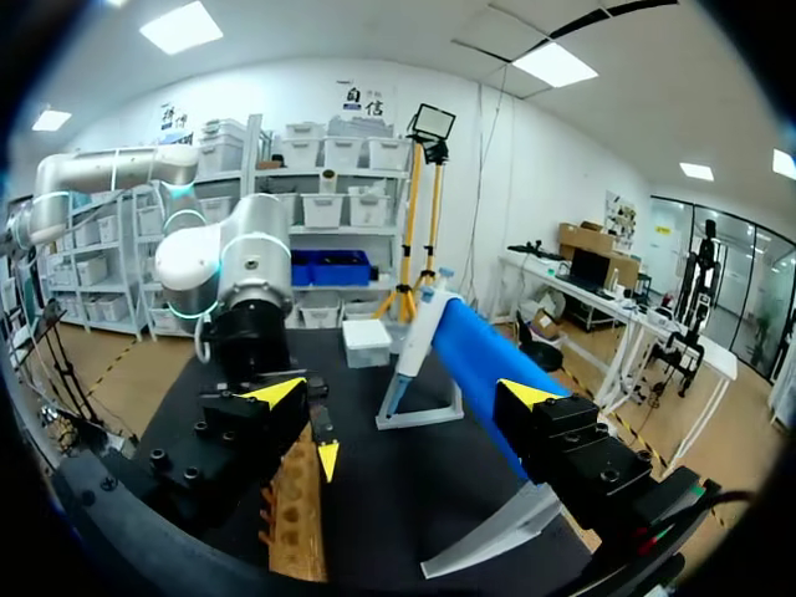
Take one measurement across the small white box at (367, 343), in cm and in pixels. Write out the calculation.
Actual size ≈ 10.6 cm
Edge pixels: (344, 345), (390, 342)
Apparent size = √((390 - 344)² + (345 - 342)²) = 46 px
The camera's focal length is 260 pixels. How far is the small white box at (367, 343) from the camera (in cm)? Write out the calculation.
Distance = focal length × actual size / apparent size = 260 × 10.6 / 46 = 59.9 cm
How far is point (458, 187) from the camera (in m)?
2.41
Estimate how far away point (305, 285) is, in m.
1.79
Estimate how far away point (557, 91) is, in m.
1.77
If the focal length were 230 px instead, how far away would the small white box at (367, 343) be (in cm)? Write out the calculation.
Distance = focal length × actual size / apparent size = 230 × 10.6 / 46 = 53.0 cm
